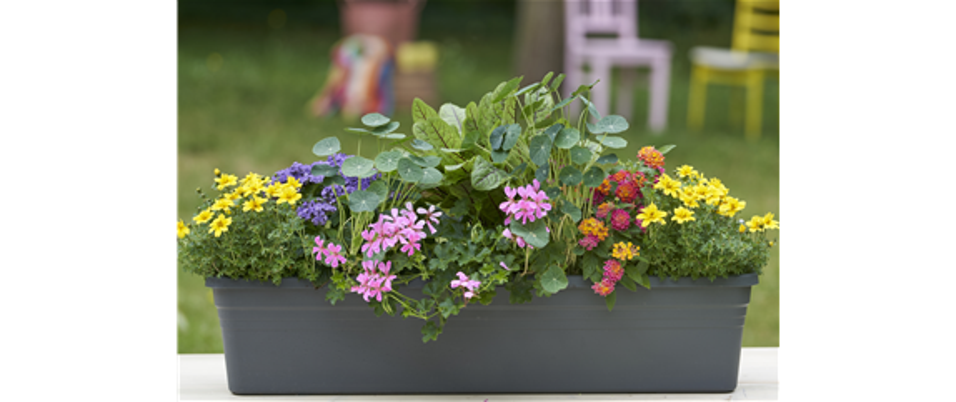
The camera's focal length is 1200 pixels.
[INFO] longest side of the planter rim: 2.7ft
[INFO] the gray planter box overall length: 2.5ft
[INFO] the gray planter box @ (487, 339)–the planter rim @ (422, 282) distance: 0.4ft
[INFO] range to the gray planter box: 5.9ft
[INFO] sensor-to-planter rim distance: 5.8ft
